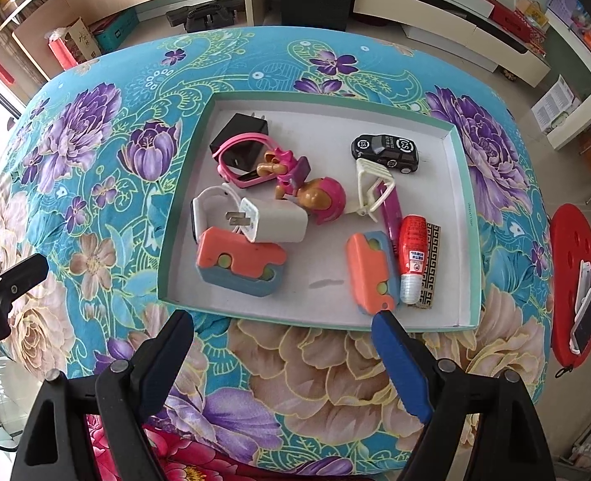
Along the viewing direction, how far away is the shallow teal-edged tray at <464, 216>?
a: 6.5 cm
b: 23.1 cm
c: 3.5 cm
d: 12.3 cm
b: 23.1 cm
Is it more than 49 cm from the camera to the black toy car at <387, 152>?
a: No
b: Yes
a: No
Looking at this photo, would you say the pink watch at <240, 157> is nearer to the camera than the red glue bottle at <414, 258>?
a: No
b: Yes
a: No
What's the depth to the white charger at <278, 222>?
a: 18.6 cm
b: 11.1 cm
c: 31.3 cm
a: 18.6 cm
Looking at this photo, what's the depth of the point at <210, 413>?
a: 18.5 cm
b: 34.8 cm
a: 18.5 cm
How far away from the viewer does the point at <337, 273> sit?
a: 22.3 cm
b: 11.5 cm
a: 22.3 cm
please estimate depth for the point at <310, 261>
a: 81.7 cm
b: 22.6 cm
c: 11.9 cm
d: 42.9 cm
b: 22.6 cm
